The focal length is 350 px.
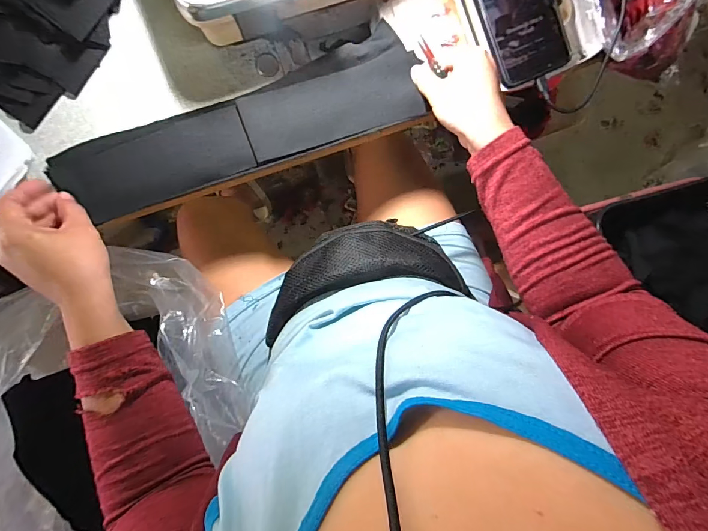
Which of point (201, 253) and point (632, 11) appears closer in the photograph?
point (632, 11)

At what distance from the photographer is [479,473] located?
0.184 metres

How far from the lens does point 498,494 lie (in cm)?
17.3

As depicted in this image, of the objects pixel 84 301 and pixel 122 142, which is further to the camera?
pixel 122 142

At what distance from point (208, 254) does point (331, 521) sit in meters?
0.457

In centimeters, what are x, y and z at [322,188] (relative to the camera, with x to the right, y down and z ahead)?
(-9.6, -23.7, 108.6)

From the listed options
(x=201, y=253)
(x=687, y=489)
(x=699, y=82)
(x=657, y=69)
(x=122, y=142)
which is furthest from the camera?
(x=699, y=82)

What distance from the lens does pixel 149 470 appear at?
1.054 feet

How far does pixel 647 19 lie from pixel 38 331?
2.398 ft

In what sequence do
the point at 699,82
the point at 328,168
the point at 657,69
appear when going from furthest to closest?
the point at 699,82 → the point at 328,168 → the point at 657,69

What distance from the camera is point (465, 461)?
7.54 inches

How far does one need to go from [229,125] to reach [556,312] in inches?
14.83

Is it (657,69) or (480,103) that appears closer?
(480,103)

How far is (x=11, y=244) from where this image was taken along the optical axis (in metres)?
0.302

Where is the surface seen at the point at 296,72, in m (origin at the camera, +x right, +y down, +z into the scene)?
(-0.062, -0.208, 0.383)

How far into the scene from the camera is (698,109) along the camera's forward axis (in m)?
1.286

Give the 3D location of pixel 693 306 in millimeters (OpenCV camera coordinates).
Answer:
(498, 59, 520)

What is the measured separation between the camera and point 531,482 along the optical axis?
0.560 feet

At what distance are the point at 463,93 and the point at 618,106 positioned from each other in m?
1.228

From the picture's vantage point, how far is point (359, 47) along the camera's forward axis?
37.8 centimetres

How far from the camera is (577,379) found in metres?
0.196

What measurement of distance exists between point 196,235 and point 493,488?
52.2 centimetres

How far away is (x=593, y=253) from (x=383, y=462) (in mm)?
254
